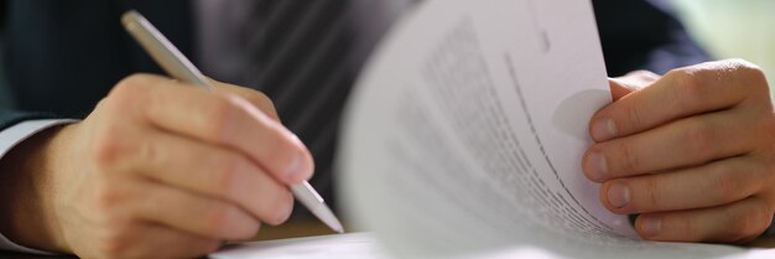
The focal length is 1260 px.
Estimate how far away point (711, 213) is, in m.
0.672
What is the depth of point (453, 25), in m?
0.535
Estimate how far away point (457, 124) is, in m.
0.550
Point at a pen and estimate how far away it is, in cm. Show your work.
Pixel: (198, 79)
Edges: (124, 13), (342, 231)
Size in the image = sqrt((342 - 124)^2 + (231 - 13)^2) = 308 px
Real size ≈ 13.0 cm
Distance = focal length * real size / size in the image = 1260 * 13.0 / 308 = 53.2 cm
